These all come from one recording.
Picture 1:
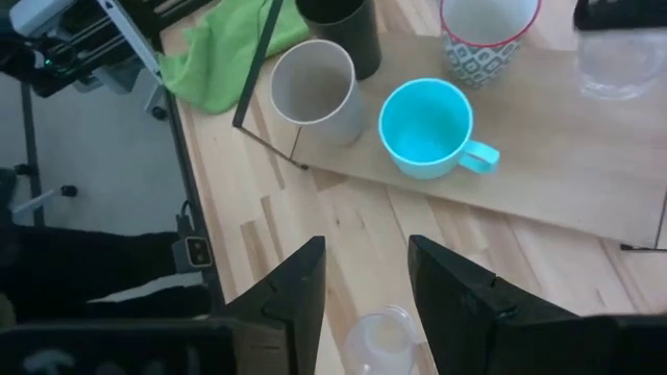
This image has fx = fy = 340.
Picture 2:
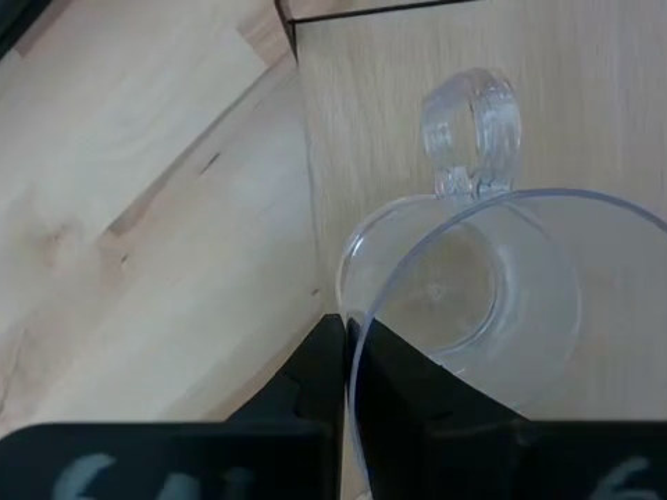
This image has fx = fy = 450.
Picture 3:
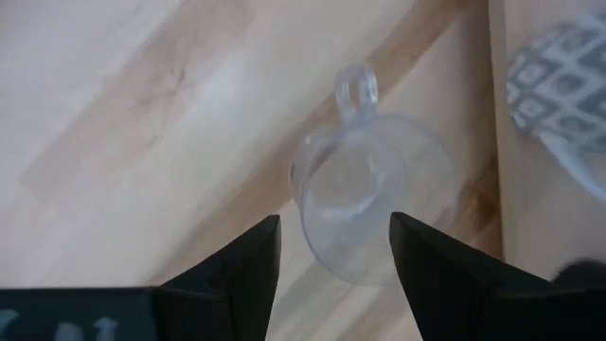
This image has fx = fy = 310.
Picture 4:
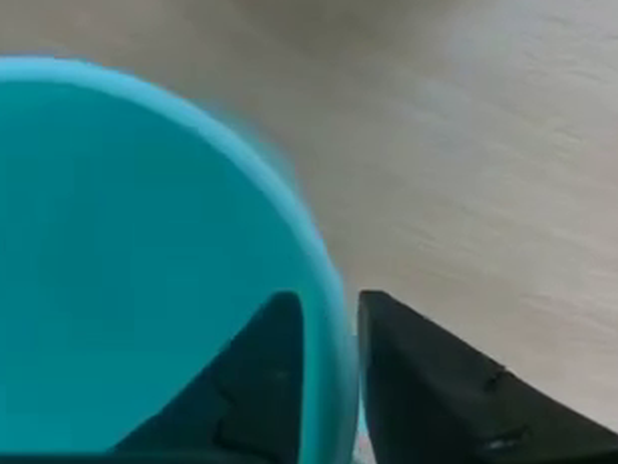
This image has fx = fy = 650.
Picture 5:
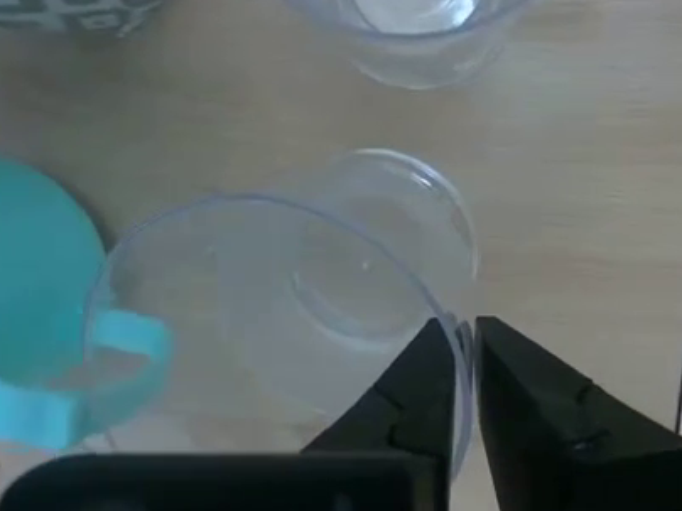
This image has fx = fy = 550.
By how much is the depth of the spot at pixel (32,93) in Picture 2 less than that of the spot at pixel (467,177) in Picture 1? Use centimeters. 17.7
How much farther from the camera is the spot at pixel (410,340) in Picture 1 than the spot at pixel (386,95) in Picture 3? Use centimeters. 20.3
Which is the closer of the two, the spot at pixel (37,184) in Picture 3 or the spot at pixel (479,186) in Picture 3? spot at pixel (37,184) in Picture 3
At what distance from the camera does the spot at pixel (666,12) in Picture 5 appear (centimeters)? 15.9
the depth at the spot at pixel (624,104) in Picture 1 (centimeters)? 35.4
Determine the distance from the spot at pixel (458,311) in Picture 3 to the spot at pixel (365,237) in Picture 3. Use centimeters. 16.0
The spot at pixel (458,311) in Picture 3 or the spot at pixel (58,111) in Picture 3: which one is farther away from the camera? spot at pixel (58,111) in Picture 3
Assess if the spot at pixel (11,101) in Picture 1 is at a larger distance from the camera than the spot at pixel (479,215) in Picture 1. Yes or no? Yes.
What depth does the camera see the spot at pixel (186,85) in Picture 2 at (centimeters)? 20.7
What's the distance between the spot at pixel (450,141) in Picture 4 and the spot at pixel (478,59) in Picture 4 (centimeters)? 2.2
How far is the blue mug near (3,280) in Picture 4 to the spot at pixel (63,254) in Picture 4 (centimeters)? 1.6
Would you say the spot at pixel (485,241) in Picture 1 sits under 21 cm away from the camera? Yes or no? No.
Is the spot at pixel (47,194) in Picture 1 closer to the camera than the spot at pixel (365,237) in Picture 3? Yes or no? No.
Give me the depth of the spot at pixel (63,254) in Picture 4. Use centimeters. 15.2
